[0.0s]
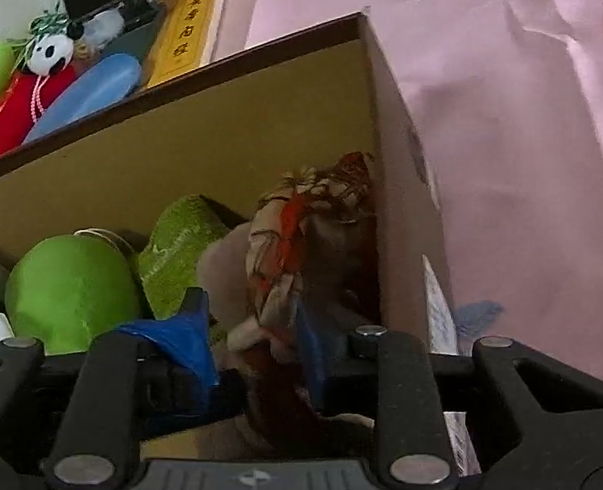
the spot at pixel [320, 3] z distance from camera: 43.0 cm
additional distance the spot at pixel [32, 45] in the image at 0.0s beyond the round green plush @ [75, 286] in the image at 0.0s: 23.3 cm
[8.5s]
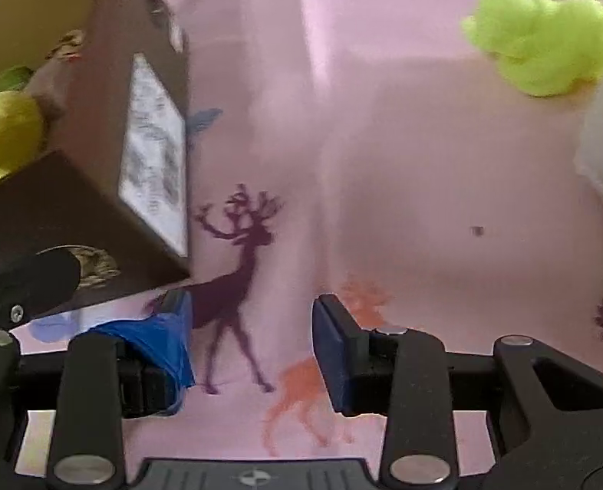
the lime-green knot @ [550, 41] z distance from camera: 23.8 cm
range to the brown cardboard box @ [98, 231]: 23.5 cm
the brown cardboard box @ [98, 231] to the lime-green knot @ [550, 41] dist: 22.3 cm
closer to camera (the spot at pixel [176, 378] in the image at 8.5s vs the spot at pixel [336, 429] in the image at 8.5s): The spot at pixel [176, 378] in the image at 8.5s
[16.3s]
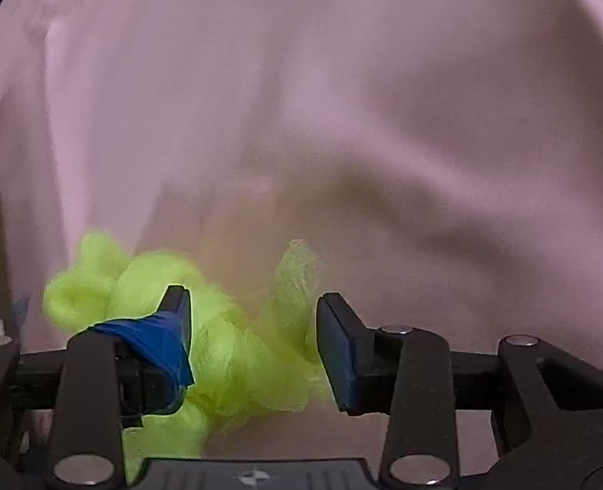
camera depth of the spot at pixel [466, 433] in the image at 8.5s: 20.0 cm
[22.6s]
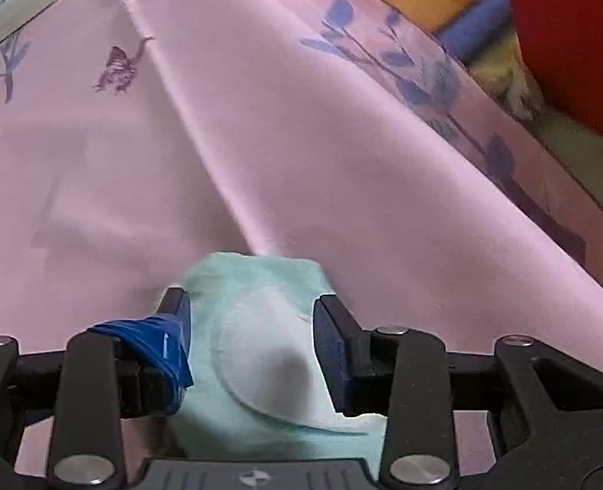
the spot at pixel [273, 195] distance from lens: 25.7 cm
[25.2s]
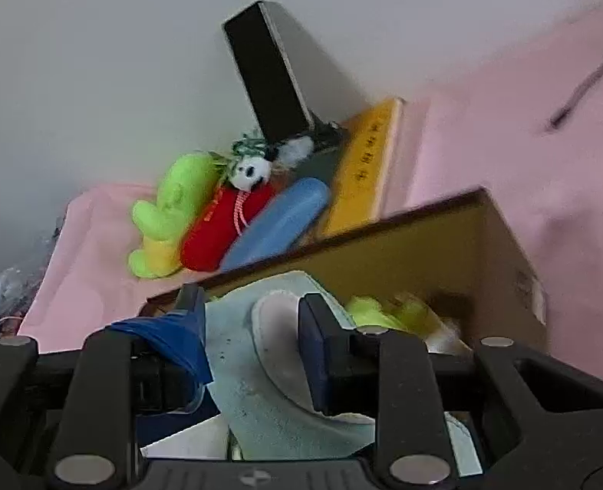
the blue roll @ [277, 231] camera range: 59.2 cm
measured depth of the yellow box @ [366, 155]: 62.3 cm
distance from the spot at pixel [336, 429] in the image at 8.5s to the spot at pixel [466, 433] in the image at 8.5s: 5.4 cm
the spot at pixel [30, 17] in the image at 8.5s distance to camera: 34.1 cm
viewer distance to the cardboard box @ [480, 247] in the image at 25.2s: 28.7 cm
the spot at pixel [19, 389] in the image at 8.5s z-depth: 8.3 cm
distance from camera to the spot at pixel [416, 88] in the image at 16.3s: 16.6 cm
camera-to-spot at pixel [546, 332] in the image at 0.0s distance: 22.4 cm
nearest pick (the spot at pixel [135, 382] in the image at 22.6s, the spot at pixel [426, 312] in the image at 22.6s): The spot at pixel [135, 382] in the image at 22.6s
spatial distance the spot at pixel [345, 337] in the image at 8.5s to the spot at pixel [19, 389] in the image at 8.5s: 6.0 cm
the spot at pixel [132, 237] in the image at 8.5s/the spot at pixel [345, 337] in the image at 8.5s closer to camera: The spot at pixel [345, 337] in the image at 8.5s
